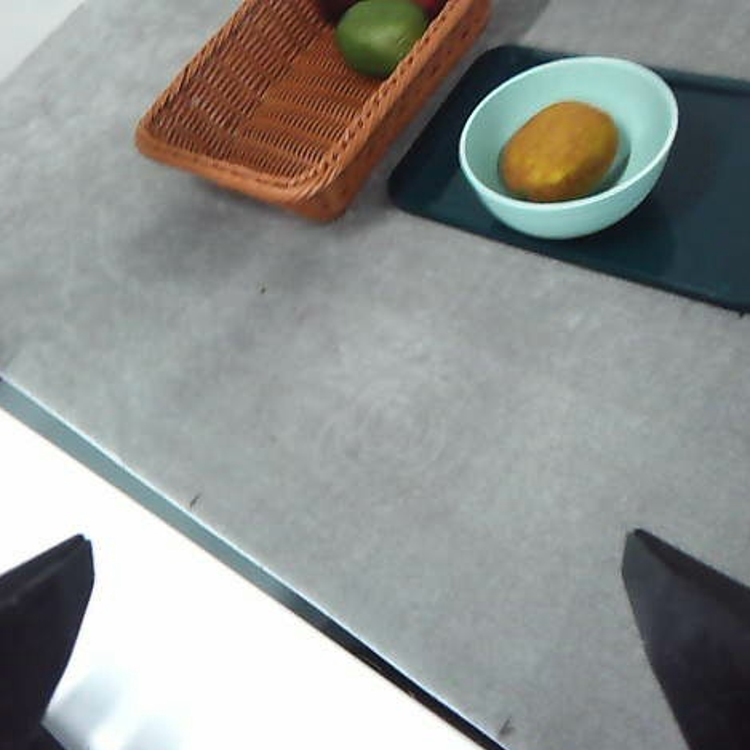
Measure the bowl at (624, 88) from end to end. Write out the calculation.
Real size ≈ 12.1 cm
Opposite edges: (483, 203), (664, 83)
Size in the image = √((664 − 483)² + (203 − 83)²) = 217 px
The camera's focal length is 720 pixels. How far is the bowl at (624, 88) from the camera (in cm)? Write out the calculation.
Depth = focal length × real size ÷ size in the image = 720 × 12.1 ÷ 217 = 40.1 cm
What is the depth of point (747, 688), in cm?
8.9
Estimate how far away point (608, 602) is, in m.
0.342
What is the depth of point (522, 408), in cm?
40.5
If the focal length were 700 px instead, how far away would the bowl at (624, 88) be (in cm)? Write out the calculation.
Depth = focal length × real size ÷ size in the image = 700 × 12.1 ÷ 217 = 39.0 cm
